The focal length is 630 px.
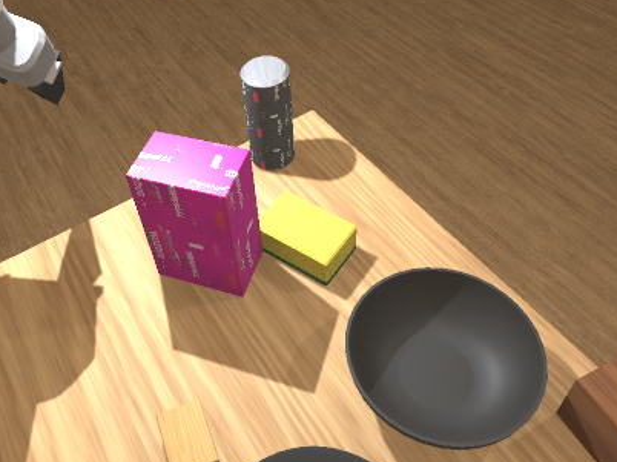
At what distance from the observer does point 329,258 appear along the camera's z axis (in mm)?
625

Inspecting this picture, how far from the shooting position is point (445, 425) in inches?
21.96

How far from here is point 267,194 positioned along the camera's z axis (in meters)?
0.729

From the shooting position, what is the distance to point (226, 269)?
2.006ft

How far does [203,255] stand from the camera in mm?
605

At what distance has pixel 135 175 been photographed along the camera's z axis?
0.541 meters

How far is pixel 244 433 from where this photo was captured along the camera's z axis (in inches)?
22.08

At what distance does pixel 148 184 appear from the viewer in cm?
54.2

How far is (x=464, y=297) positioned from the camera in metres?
0.607
